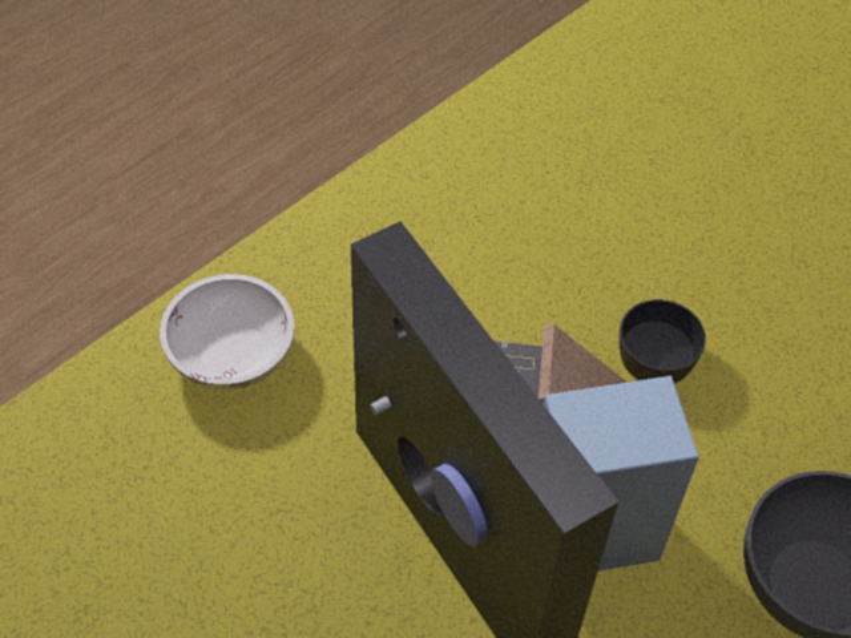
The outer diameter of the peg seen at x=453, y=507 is 0.046 meters.
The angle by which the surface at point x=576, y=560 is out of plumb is 0°.
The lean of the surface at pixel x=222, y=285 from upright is 15°.
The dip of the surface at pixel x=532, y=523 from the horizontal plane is 90°.
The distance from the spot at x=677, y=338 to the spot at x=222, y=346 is 0.305 meters.
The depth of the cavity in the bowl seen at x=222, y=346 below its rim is 0.024 meters.
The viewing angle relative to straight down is 35°.
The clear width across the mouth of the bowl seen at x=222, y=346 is 0.079 meters.
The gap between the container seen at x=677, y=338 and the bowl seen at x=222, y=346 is 0.214 meters.
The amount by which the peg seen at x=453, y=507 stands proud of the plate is 0.006 meters.
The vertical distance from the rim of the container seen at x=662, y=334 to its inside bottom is 0.020 meters.
